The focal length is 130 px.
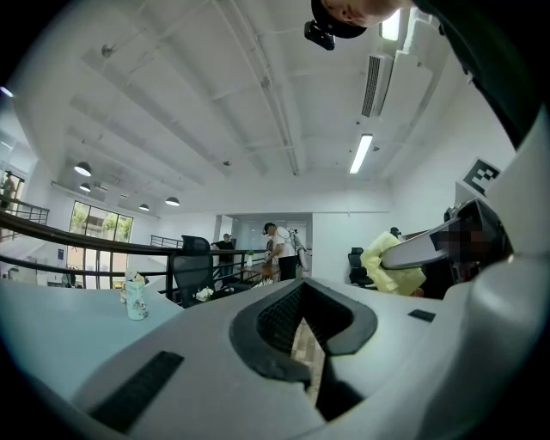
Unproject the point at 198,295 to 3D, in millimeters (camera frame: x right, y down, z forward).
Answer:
(-609, 663, 882)

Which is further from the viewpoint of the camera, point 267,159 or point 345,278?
point 267,159

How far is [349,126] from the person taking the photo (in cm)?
213.3

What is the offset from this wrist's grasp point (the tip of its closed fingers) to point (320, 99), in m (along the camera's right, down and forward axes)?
(0.834, -2.080, 1.602)

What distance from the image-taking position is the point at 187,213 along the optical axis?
5.14 m

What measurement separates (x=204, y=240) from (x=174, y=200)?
13.419 feet

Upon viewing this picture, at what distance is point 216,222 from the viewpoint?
15.666ft

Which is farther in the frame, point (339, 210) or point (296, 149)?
point (339, 210)

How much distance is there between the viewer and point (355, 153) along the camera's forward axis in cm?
218.8

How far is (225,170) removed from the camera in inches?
177.86

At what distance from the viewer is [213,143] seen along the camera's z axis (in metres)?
3.22

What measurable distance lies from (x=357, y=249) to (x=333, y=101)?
3429mm

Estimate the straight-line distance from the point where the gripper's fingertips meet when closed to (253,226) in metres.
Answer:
5.31

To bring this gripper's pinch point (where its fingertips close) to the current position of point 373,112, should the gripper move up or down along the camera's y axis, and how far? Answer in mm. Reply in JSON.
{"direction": "up", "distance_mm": 1443}

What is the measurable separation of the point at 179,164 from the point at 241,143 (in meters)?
2.58

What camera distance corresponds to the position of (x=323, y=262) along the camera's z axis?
3.31 meters

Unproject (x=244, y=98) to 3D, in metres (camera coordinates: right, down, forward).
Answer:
(-0.520, -2.238, 1.931)

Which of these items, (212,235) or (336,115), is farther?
(212,235)

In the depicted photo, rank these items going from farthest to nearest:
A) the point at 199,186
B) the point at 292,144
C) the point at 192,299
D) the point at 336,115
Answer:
the point at 199,186 > the point at 292,144 > the point at 336,115 > the point at 192,299

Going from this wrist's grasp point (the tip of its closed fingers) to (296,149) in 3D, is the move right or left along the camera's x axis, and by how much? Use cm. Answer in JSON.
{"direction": "right", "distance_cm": 57.2}

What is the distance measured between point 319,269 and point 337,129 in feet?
11.46

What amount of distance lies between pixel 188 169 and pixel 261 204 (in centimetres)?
308.8

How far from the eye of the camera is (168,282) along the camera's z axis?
35.86 inches

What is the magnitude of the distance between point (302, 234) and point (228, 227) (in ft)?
10.11

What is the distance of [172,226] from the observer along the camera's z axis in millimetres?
5289

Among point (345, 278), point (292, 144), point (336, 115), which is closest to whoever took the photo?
point (336, 115)

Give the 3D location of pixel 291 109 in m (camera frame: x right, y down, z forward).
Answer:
(0.352, -1.867, 1.883)
